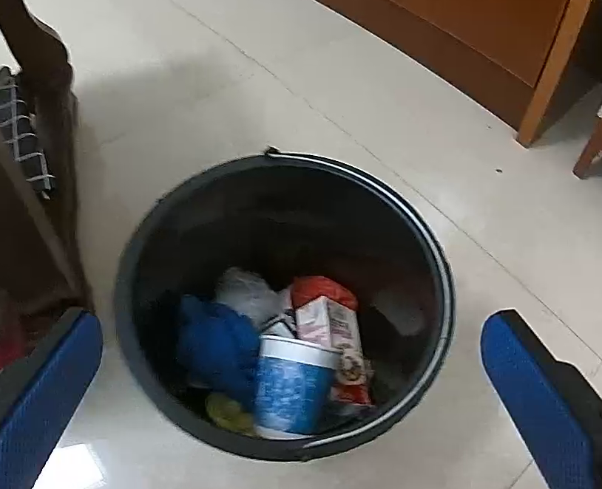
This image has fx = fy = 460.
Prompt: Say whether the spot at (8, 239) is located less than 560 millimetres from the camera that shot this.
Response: Yes

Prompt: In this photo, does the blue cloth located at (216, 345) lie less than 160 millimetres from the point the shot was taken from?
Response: No

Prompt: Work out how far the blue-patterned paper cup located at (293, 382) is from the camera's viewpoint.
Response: 350 millimetres

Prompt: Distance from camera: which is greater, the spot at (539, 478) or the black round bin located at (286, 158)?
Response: The spot at (539, 478)

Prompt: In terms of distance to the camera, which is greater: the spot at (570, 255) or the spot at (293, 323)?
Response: The spot at (570, 255)

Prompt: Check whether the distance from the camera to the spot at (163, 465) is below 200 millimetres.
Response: No

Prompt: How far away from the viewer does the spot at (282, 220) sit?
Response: 430 millimetres

